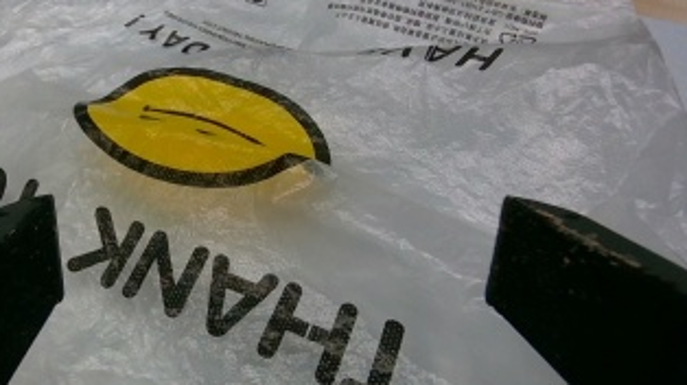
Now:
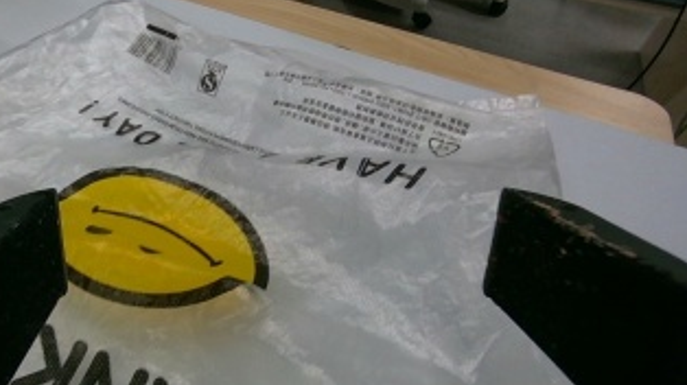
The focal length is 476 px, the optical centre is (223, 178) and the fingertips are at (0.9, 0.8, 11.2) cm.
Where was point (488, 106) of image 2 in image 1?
out of view
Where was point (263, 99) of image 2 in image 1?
[317, 3]
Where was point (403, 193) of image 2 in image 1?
[477, 74]
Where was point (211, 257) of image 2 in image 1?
[268, 145]
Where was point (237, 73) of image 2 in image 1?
out of view
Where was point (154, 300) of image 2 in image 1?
[212, 180]
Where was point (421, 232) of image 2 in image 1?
[498, 111]
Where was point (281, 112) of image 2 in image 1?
[336, 15]
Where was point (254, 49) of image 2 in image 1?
out of view
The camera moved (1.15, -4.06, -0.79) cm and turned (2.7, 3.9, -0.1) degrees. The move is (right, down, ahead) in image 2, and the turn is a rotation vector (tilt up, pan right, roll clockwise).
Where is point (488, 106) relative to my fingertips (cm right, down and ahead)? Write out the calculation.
In image 1: out of view, so can't triangulate
Depth by eye ~ 26.6 cm
Right of the camera ~ 15.0 cm
Down from the camera ~ -4.1 cm
Offset = (right, down, depth) - fingertips = (15.0, -4.1, 26.6) - (0.9, 0.8, 11.2) = (14.1, -4.9, 15.4) cm
If I closed now, would that point be between the fingertips? no
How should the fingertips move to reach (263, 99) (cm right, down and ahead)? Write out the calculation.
In image 1: (317, 3)
Lens distortion: small
Corrected for the turn = (317, 3) rotated by (-2.7, -3.9, 0.1) degrees = (283, 30)
Disparity in y = 30 - 99 = -69 px
Pixels from centre = 30 - 178 = -148 px
Depth = (focal length * move down - pixels from centre * move ahead) / disparity = (476 * (-4.06) - (-148) * (-0.79)) / (-69) = (-1932.56 - 116.92) / (-69) = -2049.48 / (-69) = 29.7 cm
Right of the camera = (x - centre x) * depth / focal length = (263 - 223) * 29.7 / 476 = 2.5 cm
Down from the camera = (y - centre y) * depth / focal length = (99 - 178) * 29.7 / 476 = -4.9 cm
Offset = (right, down, depth) - fingertips = (2.5, -4.9, 29.7) - (0.9, 0.8, 11.2) = (1.6, -5.7, 18.5) cm
If I closed now, would that point be between the fingertips? no
